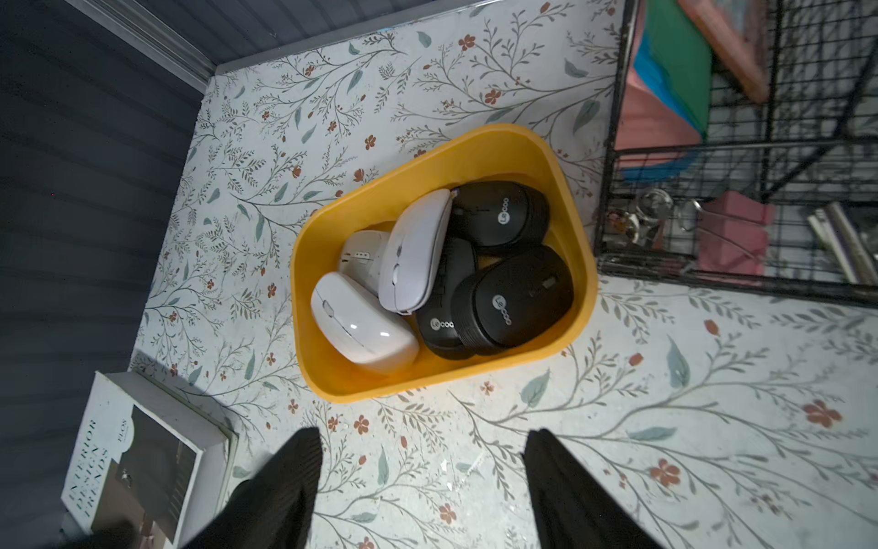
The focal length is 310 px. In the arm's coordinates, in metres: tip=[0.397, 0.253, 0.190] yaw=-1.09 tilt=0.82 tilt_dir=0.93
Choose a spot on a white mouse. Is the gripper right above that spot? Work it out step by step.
White mouse: at (370, 334)
Going straight down, the gripper lands at: (518, 389)
Gap right in the image ≈ -0.112 m
Gap up in the image ≈ 0.040 m
Image right, in the arm's axes = (cos(yaw), sin(yaw)) = (cos(-1.09), sin(-1.09)) = (0.462, -0.887)
Image up, in the arm's axes = (-sin(yaw), cos(yaw)) = (0.887, 0.462)
Move = gap right * image right + gap up * image up = -0.112 * (0.462, -0.887) + 0.040 * (0.887, 0.462) = (-0.016, 0.118) m
Goal = tip + move = (0.397, 0.253) + (-0.016, 0.118) = (0.381, 0.371) m
Length of the move = sqrt((-0.016)^2 + 0.118^2) = 0.119 m
Lined up (within 0.02 m)? 0.119 >= 0.02, so no
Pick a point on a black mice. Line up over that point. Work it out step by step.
Black mice: at (458, 256)
Going straight down, the gripper lands at: (518, 389)
Gap right in the image ≈ -0.035 m
Gap up in the image ≈ 0.099 m
Image right, in the arm's axes = (cos(yaw), sin(yaw)) = (cos(-1.09), sin(-1.09)) = (0.462, -0.887)
Image up, in the arm's axes = (-sin(yaw), cos(yaw)) = (0.887, 0.462)
Move = gap right * image right + gap up * image up = -0.035 * (0.462, -0.887) + 0.099 * (0.887, 0.462) = (0.072, 0.077) m
Goal = tip + move = (0.397, 0.253) + (0.072, 0.077) = (0.469, 0.330) m
Length of the move = sqrt(0.072^2 + 0.077^2) = 0.105 m
Already lined up (within 0.02 m)? 0.105 >= 0.02, so no
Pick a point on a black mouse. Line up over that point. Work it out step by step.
Black mouse: at (498, 210)
Going straight down, the gripper lands at: (518, 389)
Gap right in the image ≈ -0.002 m
Gap up in the image ≈ 0.133 m
Image right, in the arm's axes = (cos(yaw), sin(yaw)) = (cos(-1.09), sin(-1.09)) = (0.462, -0.887)
Image up, in the arm's axes = (-sin(yaw), cos(yaw)) = (0.887, 0.462)
Move = gap right * image right + gap up * image up = -0.002 * (0.462, -0.887) + 0.133 * (0.887, 0.462) = (0.117, 0.063) m
Goal = tip + move = (0.397, 0.253) + (0.117, 0.063) = (0.514, 0.316) m
Length of the move = sqrt(0.117^2 + 0.063^2) = 0.133 m
Already lined up (within 0.02 m)? 0.133 >= 0.02, so no
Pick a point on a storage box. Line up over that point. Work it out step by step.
Storage box: at (501, 151)
Going straight down, the gripper lands at: (518, 389)
Gap right in the image ≈ 0.006 m, ignoring height (the point only appears left of the landing spot because of the viewpoint)
Gap up in the image ≈ 0.174 m
Image right, in the arm's axes = (cos(yaw), sin(yaw)) = (cos(-1.09), sin(-1.09)) = (0.462, -0.887)
Image up, in the arm's axes = (-sin(yaw), cos(yaw)) = (0.887, 0.462)
Move = gap right * image right + gap up * image up = 0.006 * (0.462, -0.887) + 0.174 * (0.887, 0.462) = (0.157, 0.075) m
Goal = tip + move = (0.397, 0.253) + (0.157, 0.075) = (0.554, 0.328) m
Length of the move = sqrt(0.157^2 + 0.075^2) = 0.174 m
Already lined up (within 0.02 m)? 0.174 >= 0.02, so no
